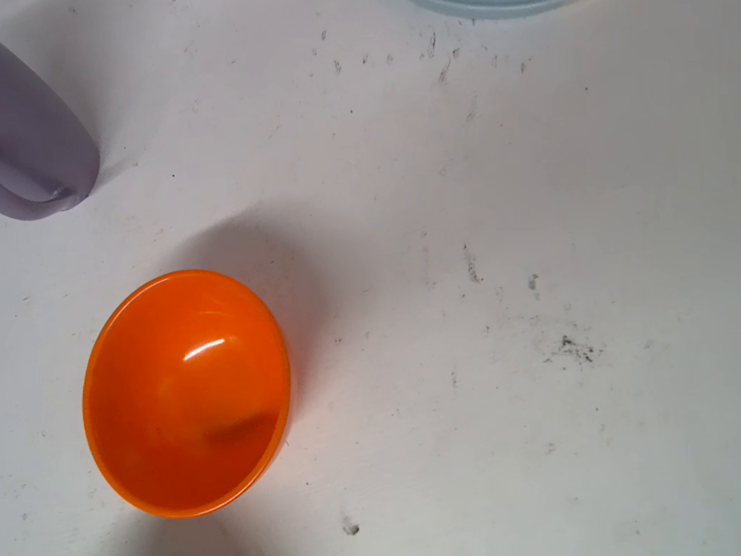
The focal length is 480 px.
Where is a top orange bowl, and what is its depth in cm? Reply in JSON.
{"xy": [188, 369], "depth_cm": 27.5}
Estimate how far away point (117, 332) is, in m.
0.247
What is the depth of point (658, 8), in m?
0.261
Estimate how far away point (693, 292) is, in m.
0.236
